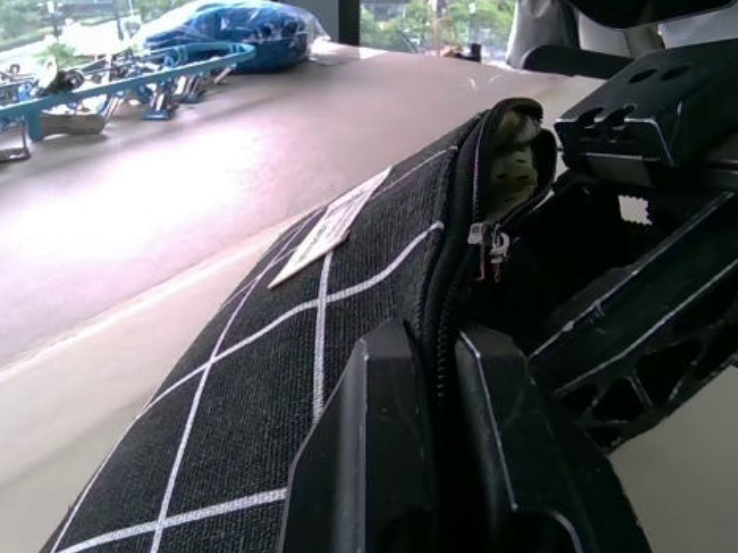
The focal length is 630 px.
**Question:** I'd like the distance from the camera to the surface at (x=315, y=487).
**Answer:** 64 mm

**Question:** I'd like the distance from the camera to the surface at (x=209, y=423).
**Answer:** 116 mm

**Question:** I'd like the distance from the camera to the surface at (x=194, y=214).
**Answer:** 314 mm

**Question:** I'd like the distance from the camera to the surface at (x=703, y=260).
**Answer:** 112 mm

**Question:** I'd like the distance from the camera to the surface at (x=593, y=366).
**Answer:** 98 mm

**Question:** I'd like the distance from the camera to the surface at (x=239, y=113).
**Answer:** 475 mm

